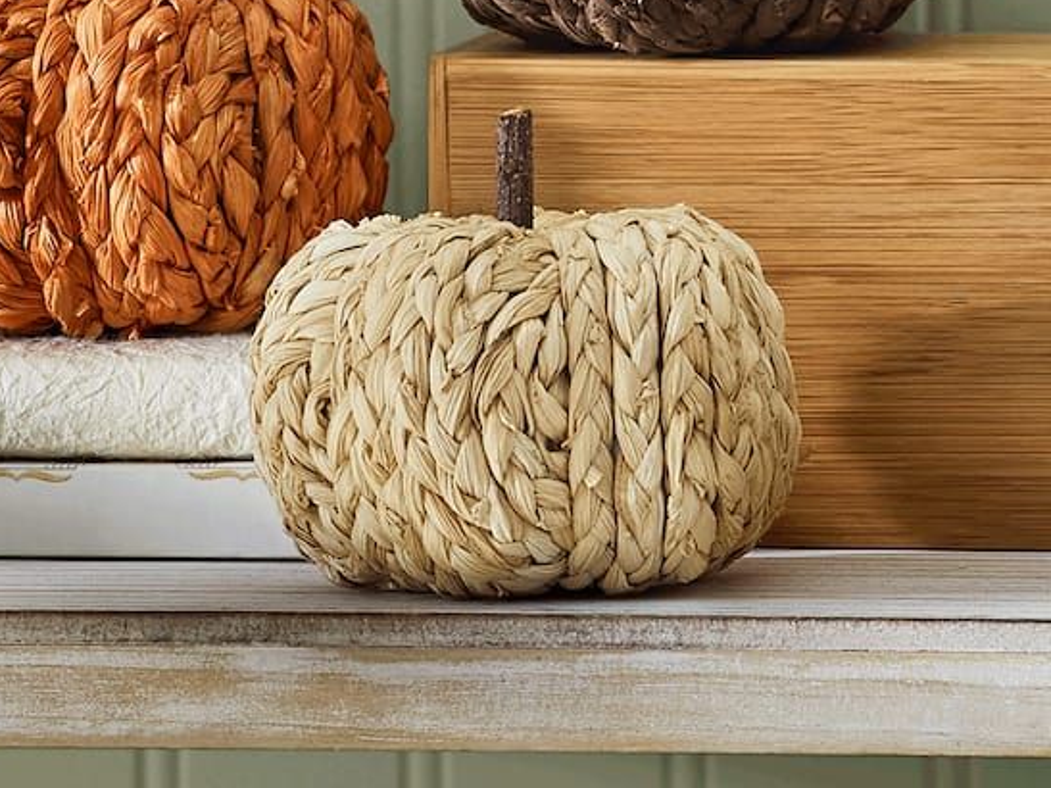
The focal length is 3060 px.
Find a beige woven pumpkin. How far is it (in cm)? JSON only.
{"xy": [525, 400], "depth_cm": 65.6}
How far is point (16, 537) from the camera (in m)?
0.730
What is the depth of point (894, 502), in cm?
72.7
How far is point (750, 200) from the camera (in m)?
0.720
